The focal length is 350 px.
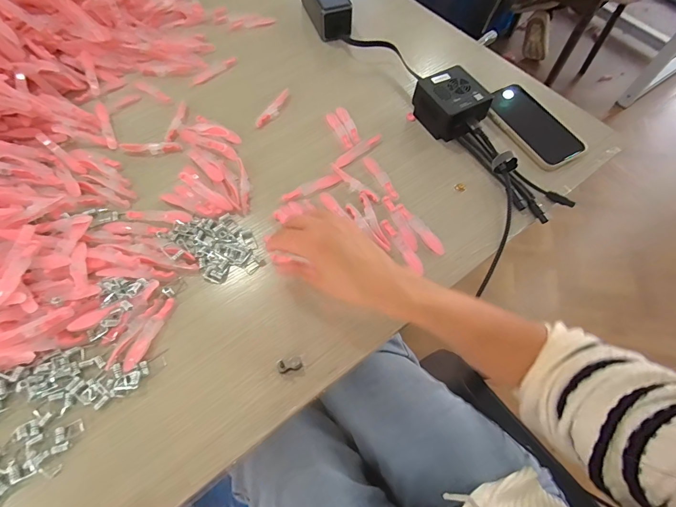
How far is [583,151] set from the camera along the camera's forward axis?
464 mm

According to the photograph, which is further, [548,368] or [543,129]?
[543,129]

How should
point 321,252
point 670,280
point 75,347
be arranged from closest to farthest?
point 321,252 → point 75,347 → point 670,280

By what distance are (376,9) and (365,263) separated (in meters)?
0.64

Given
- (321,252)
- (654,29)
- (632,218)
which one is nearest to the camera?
(321,252)

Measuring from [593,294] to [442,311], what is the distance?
1.13 m

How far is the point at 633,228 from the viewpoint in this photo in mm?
1356

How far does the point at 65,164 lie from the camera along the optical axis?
448 millimetres

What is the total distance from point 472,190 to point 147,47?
533mm

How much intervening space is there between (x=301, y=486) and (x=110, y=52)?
25.65 inches

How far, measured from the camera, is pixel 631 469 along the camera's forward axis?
220mm

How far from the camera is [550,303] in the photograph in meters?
1.12

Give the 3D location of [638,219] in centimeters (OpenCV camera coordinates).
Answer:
(119.3, -13.6, 139.1)

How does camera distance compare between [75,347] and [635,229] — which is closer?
[75,347]

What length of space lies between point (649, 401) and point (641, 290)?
1.30 m

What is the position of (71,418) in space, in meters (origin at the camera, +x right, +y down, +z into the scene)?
(-0.244, 0.152, 0.321)

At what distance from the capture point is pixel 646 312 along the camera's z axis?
1150 millimetres

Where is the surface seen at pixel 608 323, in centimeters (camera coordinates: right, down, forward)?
(84.9, 21.9, 109.6)

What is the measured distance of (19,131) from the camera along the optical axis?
1.495 ft

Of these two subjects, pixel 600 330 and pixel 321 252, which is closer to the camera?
pixel 321 252

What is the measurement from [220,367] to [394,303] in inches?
7.30

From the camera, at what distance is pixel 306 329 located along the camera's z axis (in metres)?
0.36

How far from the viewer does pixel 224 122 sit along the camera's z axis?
0.48 meters
